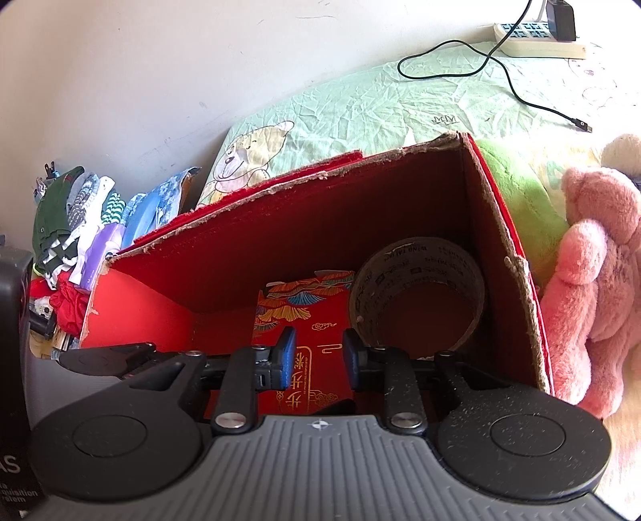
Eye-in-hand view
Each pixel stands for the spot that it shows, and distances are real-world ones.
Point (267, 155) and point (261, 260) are 0.26 metres apart.
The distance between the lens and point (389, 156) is 0.13 metres.
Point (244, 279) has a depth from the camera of 0.24 metres.
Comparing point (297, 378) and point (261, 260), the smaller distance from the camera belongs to point (297, 378).
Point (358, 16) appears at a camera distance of 0.36 metres.
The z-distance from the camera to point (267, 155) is 0.42 metres.
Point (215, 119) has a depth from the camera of 0.55 metres.
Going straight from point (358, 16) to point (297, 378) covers 0.51 metres.
